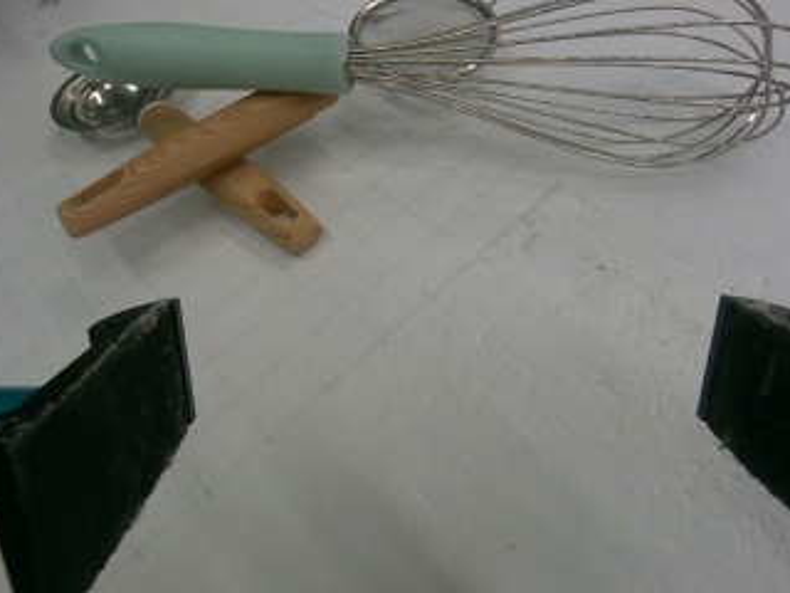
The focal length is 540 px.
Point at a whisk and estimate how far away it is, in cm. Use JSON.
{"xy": [640, 82], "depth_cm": 23.2}
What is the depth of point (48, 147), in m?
0.290
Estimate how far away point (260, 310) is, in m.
0.196
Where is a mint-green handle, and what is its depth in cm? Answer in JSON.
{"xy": [149, 55], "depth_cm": 20.7}
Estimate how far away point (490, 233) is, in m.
0.198
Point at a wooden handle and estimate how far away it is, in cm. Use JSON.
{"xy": [257, 117], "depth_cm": 21.2}
